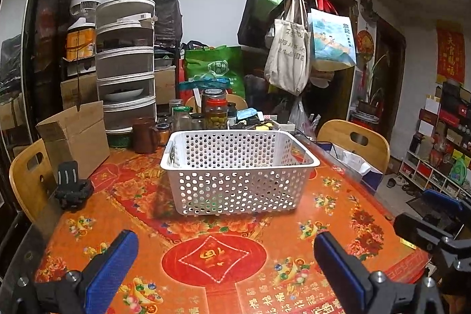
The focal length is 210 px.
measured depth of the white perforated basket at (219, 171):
355 millimeters
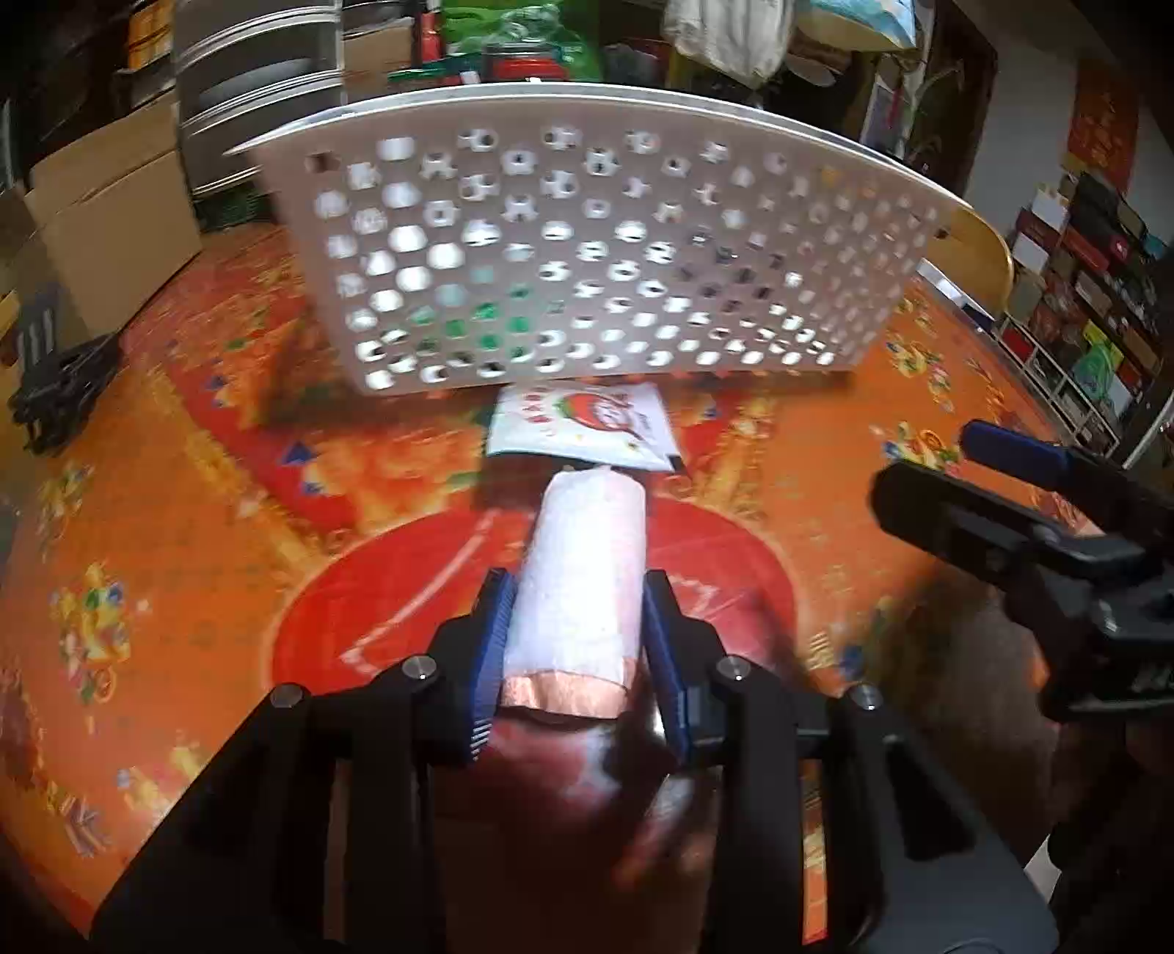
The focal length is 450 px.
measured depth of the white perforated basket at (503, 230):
124 millimeters
